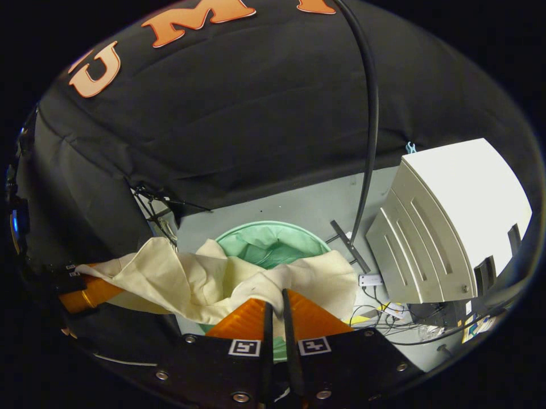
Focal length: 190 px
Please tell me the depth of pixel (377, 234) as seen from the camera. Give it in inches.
26.5 inches
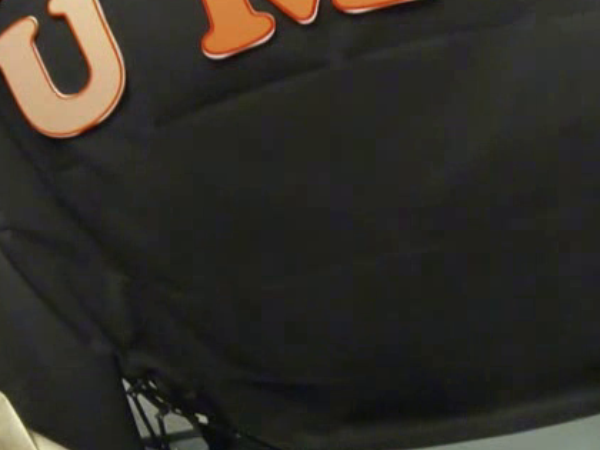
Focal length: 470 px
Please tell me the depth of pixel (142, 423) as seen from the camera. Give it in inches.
46.9 inches
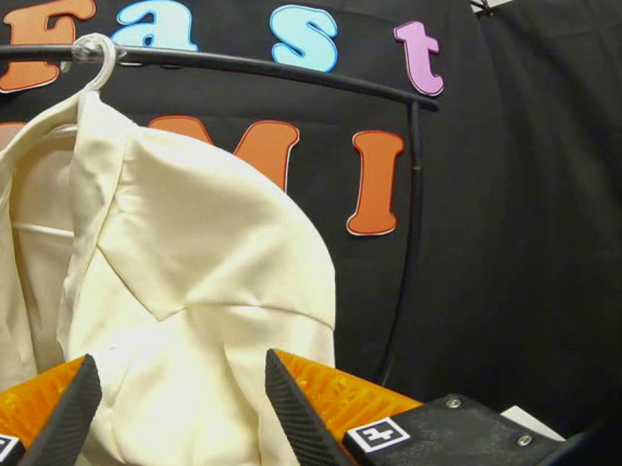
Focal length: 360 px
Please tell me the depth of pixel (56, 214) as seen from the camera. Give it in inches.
9.8 inches
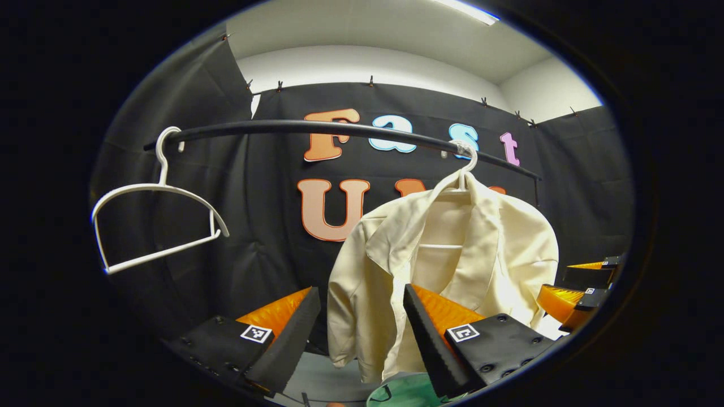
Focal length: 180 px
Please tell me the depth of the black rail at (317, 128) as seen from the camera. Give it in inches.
7.3 inches
